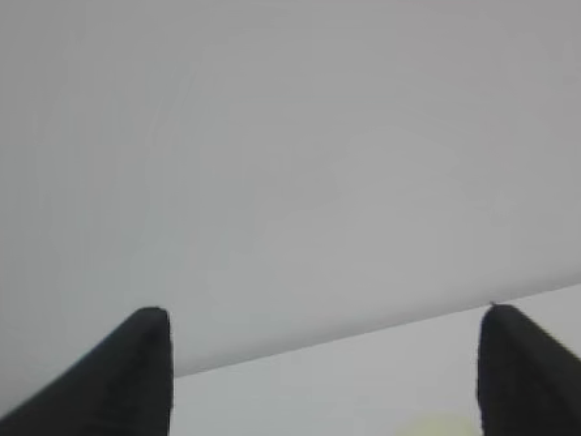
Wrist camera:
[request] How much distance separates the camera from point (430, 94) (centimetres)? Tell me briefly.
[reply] Seen from the camera, point (430, 94) lies at a depth of 60.1 cm.
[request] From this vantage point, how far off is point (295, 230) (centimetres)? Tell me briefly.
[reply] Along the camera's viewing axis, point (295, 230) is 66.1 cm out.
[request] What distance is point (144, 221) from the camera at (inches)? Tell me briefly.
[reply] Relative to the camera, point (144, 221) sits at a depth of 25.0 in.
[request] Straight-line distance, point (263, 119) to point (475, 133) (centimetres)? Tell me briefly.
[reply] From point (263, 119) to point (475, 133) it is 21.2 cm.
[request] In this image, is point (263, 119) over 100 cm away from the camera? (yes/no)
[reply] No.
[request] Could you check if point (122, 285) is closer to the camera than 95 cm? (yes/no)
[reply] Yes.
